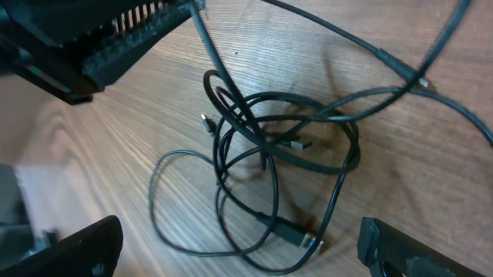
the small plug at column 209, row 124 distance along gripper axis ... 7 inches
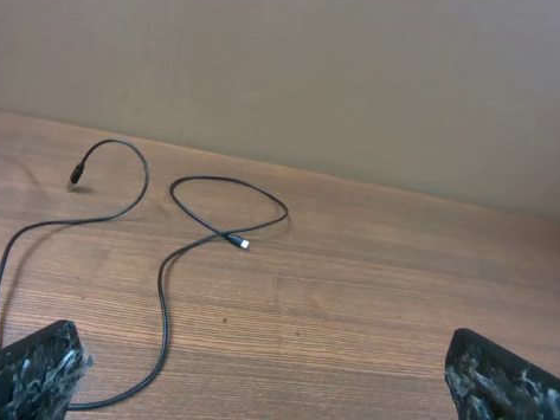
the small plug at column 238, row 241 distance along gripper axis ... 12 inches
